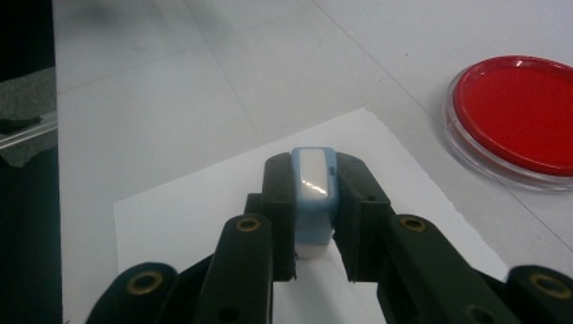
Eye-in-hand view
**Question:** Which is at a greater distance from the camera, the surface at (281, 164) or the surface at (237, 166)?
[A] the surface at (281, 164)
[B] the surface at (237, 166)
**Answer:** B

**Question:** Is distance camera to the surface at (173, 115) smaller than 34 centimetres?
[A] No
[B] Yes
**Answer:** B

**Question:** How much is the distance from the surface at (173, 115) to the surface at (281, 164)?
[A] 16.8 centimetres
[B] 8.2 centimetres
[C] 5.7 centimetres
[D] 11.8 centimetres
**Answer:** D

